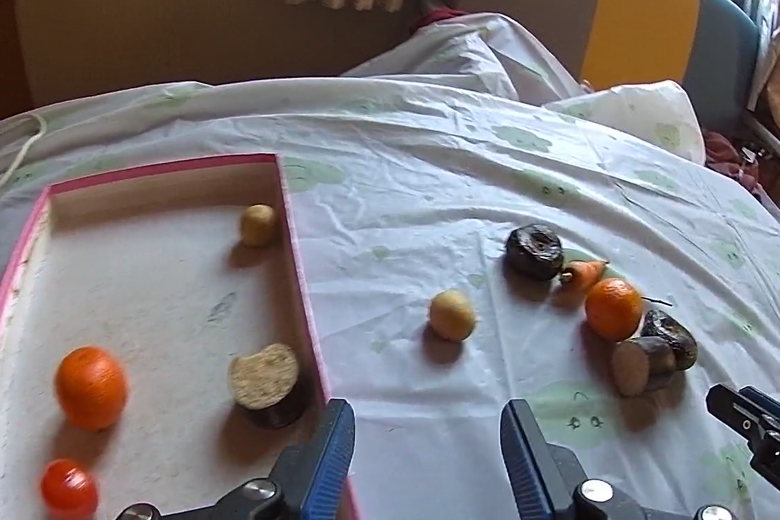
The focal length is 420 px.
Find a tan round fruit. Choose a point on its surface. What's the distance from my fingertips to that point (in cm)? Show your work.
Where the fingertips would meet: pixel (425, 407), depth: about 13.1 cm
Tan round fruit: pixel (452, 318), depth: about 23.1 cm
Ahead = object depth - fingertip depth = 23.1 - 13.1 = 10.0 cm
Right of the fingertips: about 1.5 cm
Down from the fingertips: about -2.4 cm
Straight-line distance = sqrt(ahead^2 + right^2 + down^2) = sqrt(10.0^2 + 1.5^2 + (-2.4)^2) = 10.4 cm
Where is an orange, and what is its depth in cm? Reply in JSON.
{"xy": [91, 383], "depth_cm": 13.8}
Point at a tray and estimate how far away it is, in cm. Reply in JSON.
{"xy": [133, 263], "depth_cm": 22.0}
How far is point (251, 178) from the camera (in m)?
0.275
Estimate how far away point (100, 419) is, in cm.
14.1
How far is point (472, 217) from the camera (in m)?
0.320
